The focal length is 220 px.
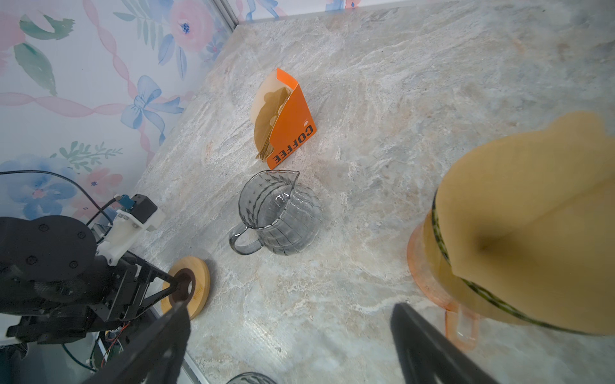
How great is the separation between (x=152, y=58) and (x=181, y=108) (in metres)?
0.142

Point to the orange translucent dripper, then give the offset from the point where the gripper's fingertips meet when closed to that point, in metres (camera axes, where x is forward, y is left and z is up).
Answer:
(417,266), offset (0.138, -0.137, -0.025)

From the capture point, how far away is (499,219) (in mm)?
155

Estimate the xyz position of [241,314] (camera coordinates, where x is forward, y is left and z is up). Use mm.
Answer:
(335, 78, -178)

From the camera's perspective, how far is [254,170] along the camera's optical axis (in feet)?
1.428

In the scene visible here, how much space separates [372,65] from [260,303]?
0.440 metres

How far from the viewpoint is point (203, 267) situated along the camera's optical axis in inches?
14.51

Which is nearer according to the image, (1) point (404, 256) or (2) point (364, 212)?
(1) point (404, 256)

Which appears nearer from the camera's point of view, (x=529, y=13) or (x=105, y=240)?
(x=105, y=240)

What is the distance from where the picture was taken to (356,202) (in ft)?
1.064

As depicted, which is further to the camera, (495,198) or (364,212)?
(364,212)

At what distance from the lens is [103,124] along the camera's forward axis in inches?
22.06

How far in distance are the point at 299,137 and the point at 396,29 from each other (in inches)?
11.11

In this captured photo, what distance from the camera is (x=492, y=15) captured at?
0.342 meters

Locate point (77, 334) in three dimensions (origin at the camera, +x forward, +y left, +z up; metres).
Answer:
(0.334, 0.333, -0.208)

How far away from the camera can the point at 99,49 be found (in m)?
0.516

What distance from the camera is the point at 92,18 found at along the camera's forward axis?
19.45 inches

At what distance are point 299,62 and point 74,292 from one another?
21.17 inches
